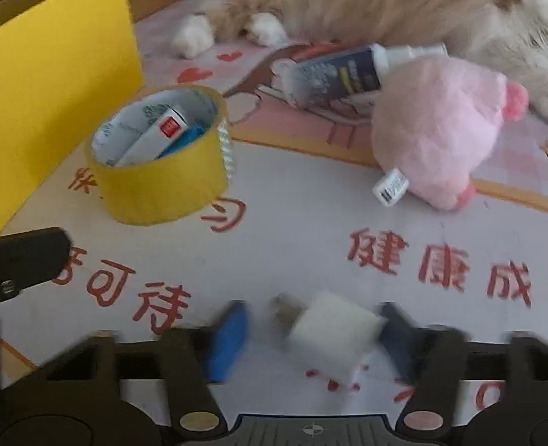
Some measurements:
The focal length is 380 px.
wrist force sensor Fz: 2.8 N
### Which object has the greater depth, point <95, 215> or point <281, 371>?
point <95, 215>

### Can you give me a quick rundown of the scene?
A pale surface printed with red characters has a yellow tape roll with small items inside it, a pink plush toy and a dark cylindrical item lying near the back. A blurry white object is close to the dark gripper at the bottom, and something yellow is at the upper left. Pale fur or fluffy fabric shows along the top edge.

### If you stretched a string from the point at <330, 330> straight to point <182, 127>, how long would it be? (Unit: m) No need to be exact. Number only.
0.14

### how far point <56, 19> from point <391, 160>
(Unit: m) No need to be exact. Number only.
0.24

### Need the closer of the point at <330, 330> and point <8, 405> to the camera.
point <8, 405>

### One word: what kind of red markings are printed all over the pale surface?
Characters

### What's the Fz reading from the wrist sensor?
2.8 N

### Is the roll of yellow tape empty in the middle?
No, there are things inside it.

